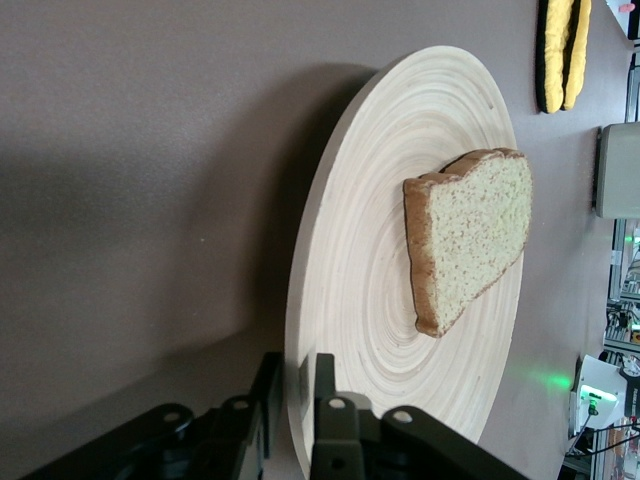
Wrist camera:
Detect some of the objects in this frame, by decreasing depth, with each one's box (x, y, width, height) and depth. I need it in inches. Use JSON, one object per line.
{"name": "white electronic device", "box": [570, 355, 57, 81], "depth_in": 41.3}
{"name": "bread slice", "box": [403, 149, 130, 189], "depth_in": 10.9}

